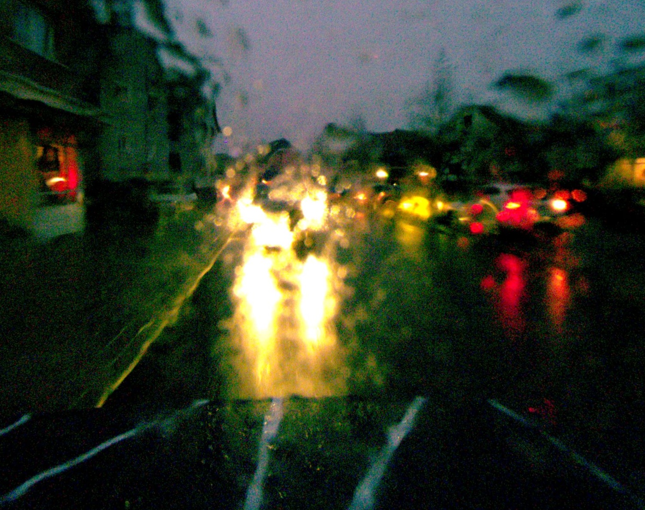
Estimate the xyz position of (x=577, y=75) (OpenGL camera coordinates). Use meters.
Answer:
(20.51, 14.72, -34.78)

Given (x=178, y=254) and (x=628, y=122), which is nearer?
(x=178, y=254)

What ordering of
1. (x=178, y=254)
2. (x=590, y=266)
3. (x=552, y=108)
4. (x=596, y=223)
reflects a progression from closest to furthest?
1. (x=590, y=266)
2. (x=178, y=254)
3. (x=596, y=223)
4. (x=552, y=108)

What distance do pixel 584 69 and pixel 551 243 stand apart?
30.8 metres

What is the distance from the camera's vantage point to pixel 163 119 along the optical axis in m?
22.8

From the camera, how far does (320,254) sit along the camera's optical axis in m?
10.1

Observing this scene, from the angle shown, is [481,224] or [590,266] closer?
[590,266]

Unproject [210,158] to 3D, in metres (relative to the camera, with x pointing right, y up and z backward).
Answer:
(-9.61, 8.03, -33.67)

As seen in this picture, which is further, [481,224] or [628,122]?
[628,122]

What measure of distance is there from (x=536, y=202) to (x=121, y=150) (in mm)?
16810

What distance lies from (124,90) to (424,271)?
1725 centimetres

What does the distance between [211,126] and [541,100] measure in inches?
1022

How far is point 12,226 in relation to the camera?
29.8ft

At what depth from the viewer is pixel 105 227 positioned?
15813 millimetres

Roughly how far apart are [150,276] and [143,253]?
2405 millimetres

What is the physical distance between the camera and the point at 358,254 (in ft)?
32.4

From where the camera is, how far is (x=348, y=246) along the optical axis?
11.2m

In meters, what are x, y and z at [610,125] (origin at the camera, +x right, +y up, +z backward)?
(21.46, 9.95, -33.15)

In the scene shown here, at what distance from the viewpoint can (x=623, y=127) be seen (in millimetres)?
32186

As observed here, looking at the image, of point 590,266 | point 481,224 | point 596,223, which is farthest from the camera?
point 596,223

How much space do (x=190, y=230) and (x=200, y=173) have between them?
1703 centimetres

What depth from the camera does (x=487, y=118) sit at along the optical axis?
44317 millimetres

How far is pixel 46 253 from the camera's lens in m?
9.12
